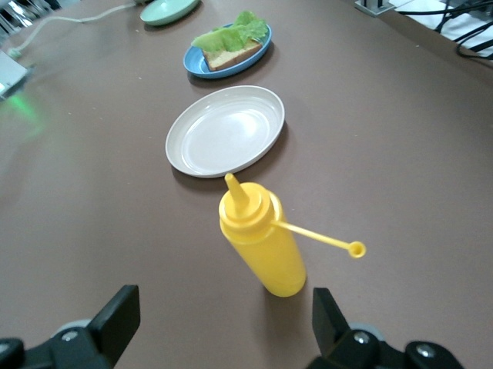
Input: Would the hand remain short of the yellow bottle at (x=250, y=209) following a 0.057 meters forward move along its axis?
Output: No
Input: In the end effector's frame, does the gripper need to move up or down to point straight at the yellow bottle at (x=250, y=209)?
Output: Up
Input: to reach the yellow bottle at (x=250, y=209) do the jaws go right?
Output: Yes
